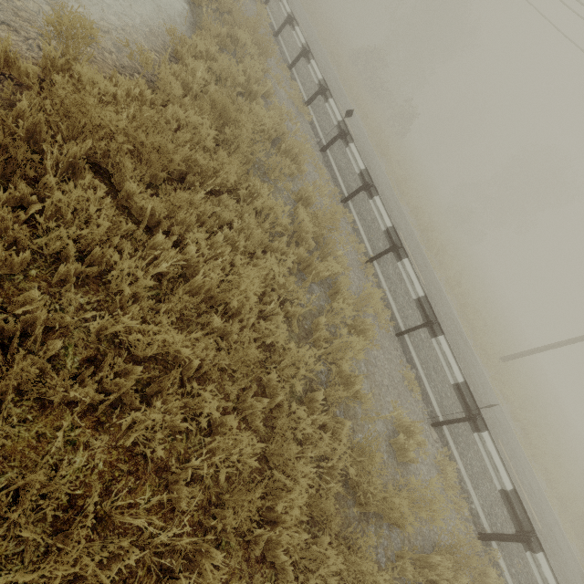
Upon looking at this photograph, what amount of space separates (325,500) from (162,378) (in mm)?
2245

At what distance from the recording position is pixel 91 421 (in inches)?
88.3

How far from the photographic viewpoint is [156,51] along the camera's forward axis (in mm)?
5215

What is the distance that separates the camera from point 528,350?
14789mm

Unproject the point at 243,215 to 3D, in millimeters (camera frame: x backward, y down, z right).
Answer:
(-4441, -1159, -743)

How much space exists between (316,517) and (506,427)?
10.5 metres

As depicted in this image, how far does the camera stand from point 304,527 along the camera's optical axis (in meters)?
3.18

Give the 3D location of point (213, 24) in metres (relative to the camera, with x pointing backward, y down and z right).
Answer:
(-6.79, -6.22, -1.81)

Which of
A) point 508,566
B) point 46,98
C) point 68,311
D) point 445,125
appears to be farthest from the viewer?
point 445,125

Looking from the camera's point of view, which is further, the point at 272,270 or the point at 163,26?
the point at 163,26

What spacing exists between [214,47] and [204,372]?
6.72 m

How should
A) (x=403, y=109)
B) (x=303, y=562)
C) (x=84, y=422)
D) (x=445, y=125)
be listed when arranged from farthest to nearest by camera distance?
1. (x=445, y=125)
2. (x=403, y=109)
3. (x=303, y=562)
4. (x=84, y=422)

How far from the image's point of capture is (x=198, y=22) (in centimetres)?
707

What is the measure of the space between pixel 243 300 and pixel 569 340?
57.3 feet

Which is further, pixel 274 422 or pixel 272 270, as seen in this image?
pixel 272 270

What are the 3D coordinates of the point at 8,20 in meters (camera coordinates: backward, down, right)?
(-3.32, -3.09, -3.23)

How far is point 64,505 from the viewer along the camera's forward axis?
6.38 ft

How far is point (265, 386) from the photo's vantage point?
3.65 m

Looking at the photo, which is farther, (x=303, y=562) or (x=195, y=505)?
(x=303, y=562)

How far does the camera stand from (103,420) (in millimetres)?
2299

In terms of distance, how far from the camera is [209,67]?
21.0ft
